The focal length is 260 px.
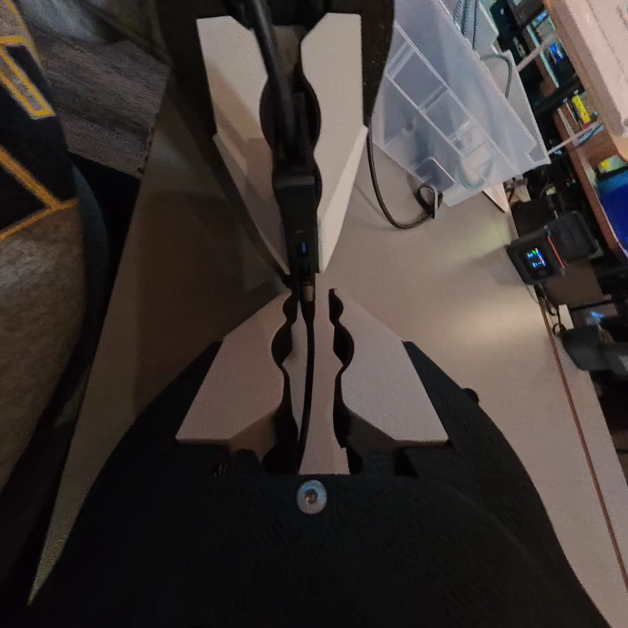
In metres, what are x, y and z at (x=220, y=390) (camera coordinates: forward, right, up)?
(0.077, -0.027, -0.022)

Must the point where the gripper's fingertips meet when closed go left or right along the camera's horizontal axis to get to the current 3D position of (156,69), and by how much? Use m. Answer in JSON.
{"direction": "left", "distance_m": 0.582}

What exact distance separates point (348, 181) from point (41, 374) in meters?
0.18

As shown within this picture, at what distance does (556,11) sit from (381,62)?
50.9 cm

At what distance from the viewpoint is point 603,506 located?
1.209 ft

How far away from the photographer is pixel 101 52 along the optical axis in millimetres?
873

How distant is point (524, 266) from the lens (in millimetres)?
431

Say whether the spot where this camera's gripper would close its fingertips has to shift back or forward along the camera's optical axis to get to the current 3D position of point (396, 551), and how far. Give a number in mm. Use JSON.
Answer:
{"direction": "back", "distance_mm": 110}

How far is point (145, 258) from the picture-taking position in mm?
127

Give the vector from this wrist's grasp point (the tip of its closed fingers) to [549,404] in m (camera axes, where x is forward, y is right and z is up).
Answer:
(0.208, 0.324, -0.138)

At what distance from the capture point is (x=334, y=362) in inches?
6.83

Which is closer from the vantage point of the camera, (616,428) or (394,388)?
(394,388)

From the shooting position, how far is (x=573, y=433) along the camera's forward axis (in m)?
0.38

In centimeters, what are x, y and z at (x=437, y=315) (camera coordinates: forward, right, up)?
(26.1, 12.2, -0.1)

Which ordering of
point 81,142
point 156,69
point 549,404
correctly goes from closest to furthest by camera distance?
point 549,404
point 81,142
point 156,69

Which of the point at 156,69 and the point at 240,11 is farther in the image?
the point at 156,69

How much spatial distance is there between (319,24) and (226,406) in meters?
0.15

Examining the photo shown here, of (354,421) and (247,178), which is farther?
(247,178)

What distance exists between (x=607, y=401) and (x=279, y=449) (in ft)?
7.18

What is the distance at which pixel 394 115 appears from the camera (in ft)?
0.83

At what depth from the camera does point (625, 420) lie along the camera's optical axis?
1426mm

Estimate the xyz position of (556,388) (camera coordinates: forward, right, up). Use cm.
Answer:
(39.3, 36.2, -11.1)

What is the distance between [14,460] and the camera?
0.13 metres

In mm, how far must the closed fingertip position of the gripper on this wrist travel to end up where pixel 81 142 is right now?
1033

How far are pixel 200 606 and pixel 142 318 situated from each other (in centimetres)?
10.9

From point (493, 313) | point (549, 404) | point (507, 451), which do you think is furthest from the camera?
point (549, 404)

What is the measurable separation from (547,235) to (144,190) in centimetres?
51.7
